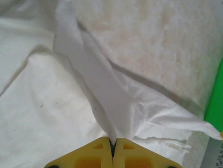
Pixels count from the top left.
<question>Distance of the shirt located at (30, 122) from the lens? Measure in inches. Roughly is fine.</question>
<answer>roughly 10 inches</answer>
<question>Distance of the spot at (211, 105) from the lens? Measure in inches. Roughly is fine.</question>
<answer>roughly 27 inches</answer>
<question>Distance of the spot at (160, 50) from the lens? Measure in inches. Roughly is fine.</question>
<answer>roughly 17 inches</answer>
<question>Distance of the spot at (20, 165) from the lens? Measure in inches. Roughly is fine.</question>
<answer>roughly 10 inches</answer>
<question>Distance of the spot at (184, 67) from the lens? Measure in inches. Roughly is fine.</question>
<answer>roughly 20 inches</answer>
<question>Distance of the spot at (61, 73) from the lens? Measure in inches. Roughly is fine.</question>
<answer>roughly 10 inches</answer>
